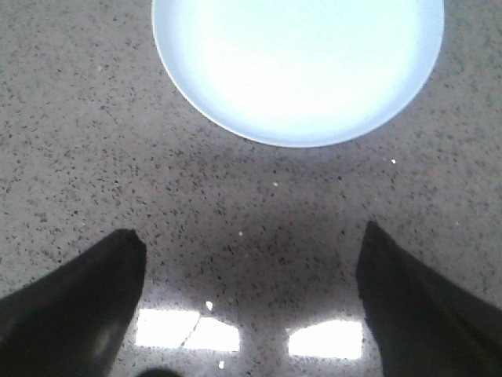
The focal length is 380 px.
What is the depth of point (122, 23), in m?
0.27
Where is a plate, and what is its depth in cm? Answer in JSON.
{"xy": [300, 74], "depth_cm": 25.8}
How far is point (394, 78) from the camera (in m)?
0.25
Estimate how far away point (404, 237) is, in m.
0.23
